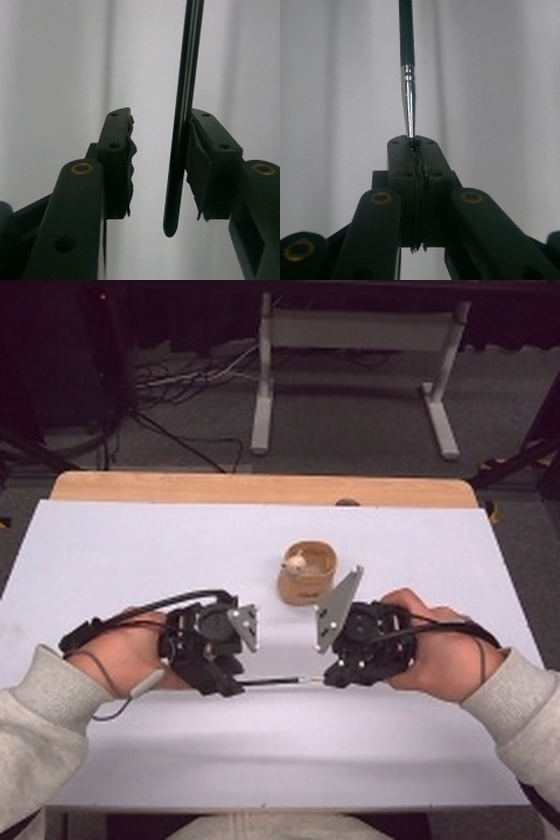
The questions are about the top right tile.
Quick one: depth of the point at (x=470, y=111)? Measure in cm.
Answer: roughly 22.3 cm
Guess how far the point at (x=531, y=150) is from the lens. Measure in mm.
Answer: roughly 229 mm
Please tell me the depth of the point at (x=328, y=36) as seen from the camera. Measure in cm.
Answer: roughly 21.0 cm
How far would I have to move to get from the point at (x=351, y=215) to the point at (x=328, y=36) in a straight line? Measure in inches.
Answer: roughly 6.0 in
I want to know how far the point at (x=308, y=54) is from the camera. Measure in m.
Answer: roughly 0.207 m
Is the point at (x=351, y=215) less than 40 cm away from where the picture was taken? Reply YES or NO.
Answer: YES
